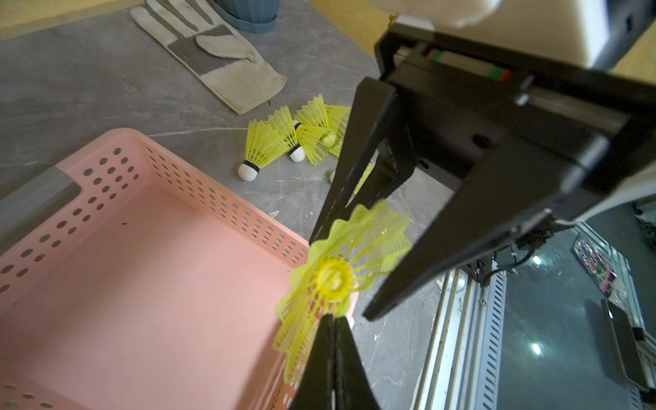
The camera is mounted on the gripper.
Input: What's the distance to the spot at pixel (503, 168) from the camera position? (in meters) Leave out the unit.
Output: 0.068
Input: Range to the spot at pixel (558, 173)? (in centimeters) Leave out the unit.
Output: 6.1
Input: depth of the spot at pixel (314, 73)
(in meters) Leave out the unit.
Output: 0.492
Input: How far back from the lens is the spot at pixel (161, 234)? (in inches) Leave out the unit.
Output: 10.7
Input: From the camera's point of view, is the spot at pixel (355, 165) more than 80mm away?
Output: Yep
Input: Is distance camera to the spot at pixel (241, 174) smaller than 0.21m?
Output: Nope
